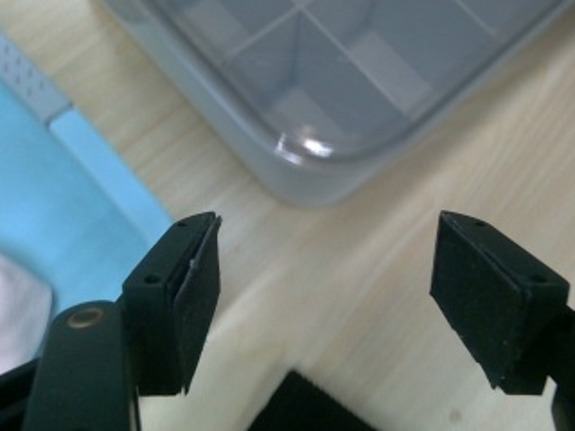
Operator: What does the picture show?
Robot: Two black gripper jaws are open above a light wood-grain surface, with a grey see-through divided container at the top, a light blue item and a pale rounded item on the left, and something black at the bottom.
Operator: How far back from the lens is the surface at (550, 263)? No need to be exact.
Robot: roughly 0.22 m
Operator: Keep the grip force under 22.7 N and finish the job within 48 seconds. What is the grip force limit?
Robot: 22.7 N
Operator: I want to know how far the surface at (51, 257) is from the camera. No need to be exact.
Robot: roughly 0.19 m
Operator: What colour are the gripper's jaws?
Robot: Black
Operator: I want to know how far the surface at (279, 273) is from the camera. No need to be exact.
Robot: roughly 0.20 m
Operator: How much distance separates the camera from the box near (331, 81)? No need to be exact.
Robot: roughly 0.22 m
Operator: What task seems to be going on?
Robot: Possibly picking up or sorting tabletop items
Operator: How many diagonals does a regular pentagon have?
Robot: Five
